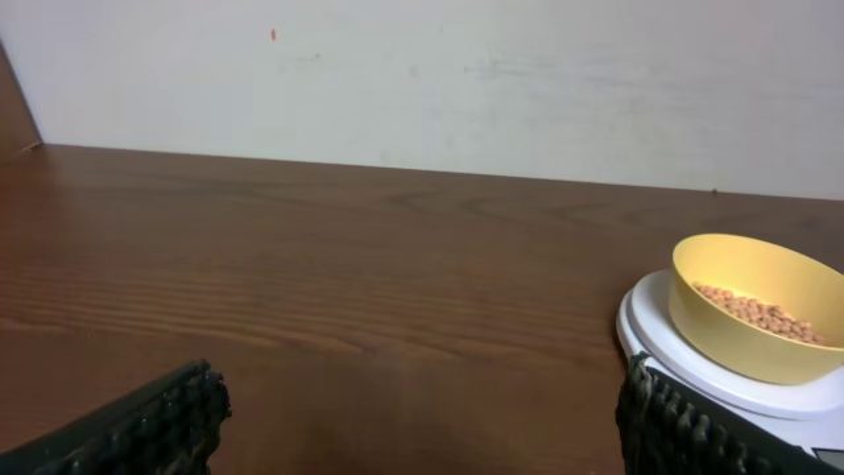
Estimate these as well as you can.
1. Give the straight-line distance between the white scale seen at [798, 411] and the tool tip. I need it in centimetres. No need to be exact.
28cm.
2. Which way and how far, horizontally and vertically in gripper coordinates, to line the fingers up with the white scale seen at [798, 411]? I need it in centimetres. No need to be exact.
Right by 22cm / down by 13cm.
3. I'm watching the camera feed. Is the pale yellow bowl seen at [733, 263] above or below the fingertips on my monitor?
Above.
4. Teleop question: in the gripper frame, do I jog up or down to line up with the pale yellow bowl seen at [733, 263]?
Down.
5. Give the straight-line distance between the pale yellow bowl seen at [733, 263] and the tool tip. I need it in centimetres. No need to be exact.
33cm.
